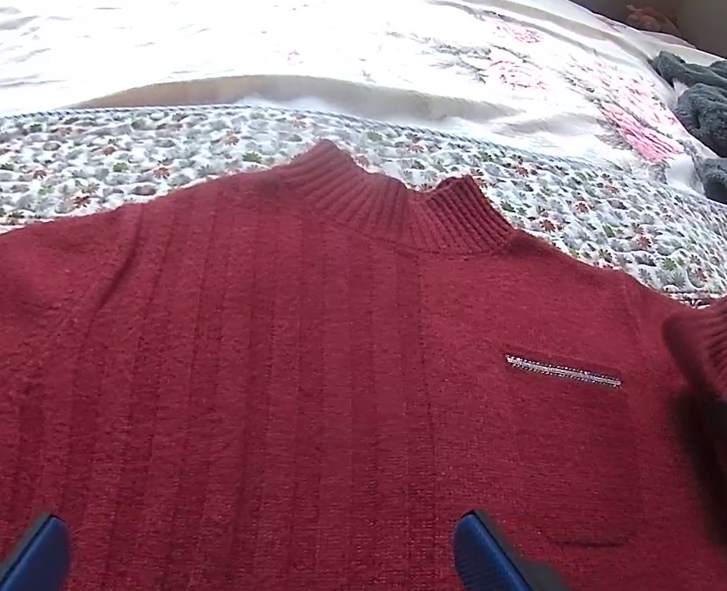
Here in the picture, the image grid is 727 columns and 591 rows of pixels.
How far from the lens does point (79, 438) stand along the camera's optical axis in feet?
0.553

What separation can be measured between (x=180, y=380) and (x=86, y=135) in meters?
0.266

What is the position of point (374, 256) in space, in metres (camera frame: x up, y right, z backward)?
(0.023, 0.006, -0.280)

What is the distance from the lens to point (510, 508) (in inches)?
7.64

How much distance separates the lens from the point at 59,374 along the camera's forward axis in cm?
18.5

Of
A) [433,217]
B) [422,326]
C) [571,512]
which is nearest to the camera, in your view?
[571,512]

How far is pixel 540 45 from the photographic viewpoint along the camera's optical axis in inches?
26.51

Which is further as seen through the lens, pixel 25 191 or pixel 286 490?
pixel 25 191

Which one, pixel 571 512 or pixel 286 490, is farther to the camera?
pixel 571 512

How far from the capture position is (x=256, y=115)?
1.216ft

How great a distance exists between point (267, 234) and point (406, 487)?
0.159 meters

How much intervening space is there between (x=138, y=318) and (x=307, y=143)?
0.201 metres

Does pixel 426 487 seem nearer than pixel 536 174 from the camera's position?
Yes

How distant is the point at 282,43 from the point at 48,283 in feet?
1.327

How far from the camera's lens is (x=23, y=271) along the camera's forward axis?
0.220 m

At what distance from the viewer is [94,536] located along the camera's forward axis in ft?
0.469

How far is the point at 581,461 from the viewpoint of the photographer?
0.220m

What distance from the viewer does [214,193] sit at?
0.282 meters

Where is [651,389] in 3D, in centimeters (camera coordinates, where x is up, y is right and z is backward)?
(-4.9, 18.9, -26.4)

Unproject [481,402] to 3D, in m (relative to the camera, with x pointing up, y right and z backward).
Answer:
(-0.050, 0.059, -0.227)

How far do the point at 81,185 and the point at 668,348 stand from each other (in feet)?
1.409

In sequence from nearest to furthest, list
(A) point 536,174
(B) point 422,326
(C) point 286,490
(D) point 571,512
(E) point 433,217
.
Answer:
(C) point 286,490 → (D) point 571,512 → (B) point 422,326 → (E) point 433,217 → (A) point 536,174

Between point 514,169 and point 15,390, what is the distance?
0.406m
